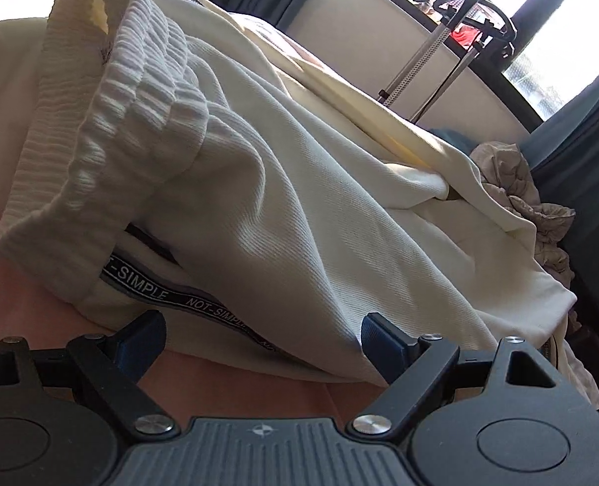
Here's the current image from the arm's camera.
For this image, determine the depth of the surface at (437,40). Tell me briefly. Somewhere near 114.5 cm.
Depth estimate for the surface at (532,24), please. Tell me briefly. It's 128.0 cm away.
The surface at (44,308) or the surface at (536,413), farther from camera? Tell me briefly. The surface at (44,308) lies farther out.
What's the camera depth reading for the surface at (400,28)? Tell me briefly. It's about 140.8 cm away.
Guess how far the surface at (9,136) is from the lens. Tell me briefly. That's 15.2 cm.
Please compute the straight-line distance between the surface at (187,99) and the surface at (437,40). Tell me briefly. They're about 135.1 cm apart.
In the actual world, the surface at (536,413) is how far from the surface at (400,28)? Tell me briefly. Close to 171.6 cm.
